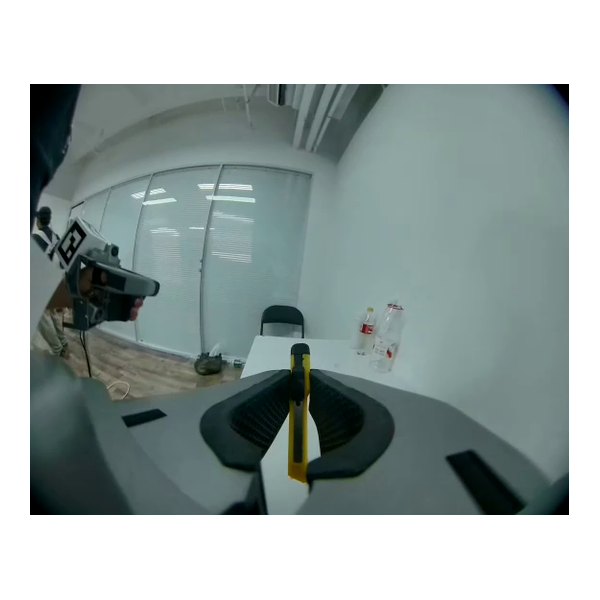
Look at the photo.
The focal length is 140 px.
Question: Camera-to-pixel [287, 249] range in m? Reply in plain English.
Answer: 1.58 m or so.

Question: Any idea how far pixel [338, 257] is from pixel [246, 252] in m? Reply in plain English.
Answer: Close to 0.98 m.

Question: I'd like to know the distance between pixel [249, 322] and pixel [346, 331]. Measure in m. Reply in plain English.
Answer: Roughly 1.13 m in a straight line.

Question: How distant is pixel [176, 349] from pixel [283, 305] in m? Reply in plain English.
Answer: Close to 1.56 m.

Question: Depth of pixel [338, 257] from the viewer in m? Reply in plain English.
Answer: It's 1.27 m away.

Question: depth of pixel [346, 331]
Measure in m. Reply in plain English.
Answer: Looks like 0.97 m.

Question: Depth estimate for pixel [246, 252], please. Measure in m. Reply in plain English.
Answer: Roughly 1.52 m from the viewpoint.

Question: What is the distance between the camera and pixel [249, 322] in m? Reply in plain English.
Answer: 1.64 m or so.

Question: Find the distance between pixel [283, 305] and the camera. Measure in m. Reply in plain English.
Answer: Close to 1.66 m.

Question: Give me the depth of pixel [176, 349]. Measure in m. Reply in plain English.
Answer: It's about 1.54 m away.

